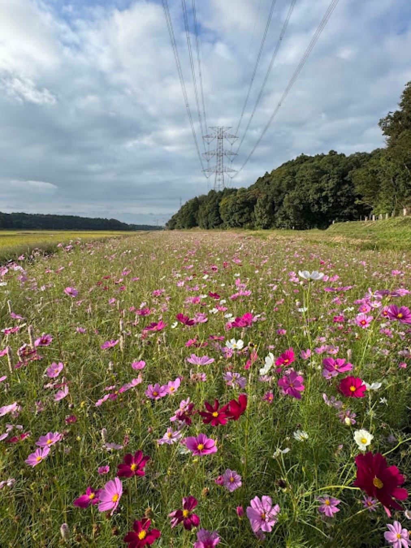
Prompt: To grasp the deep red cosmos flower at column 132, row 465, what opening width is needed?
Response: That'd be about 6.9 cm.

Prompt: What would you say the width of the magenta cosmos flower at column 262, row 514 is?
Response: 6.9 cm or so.

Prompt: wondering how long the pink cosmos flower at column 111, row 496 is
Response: It's about 7.2 cm long.

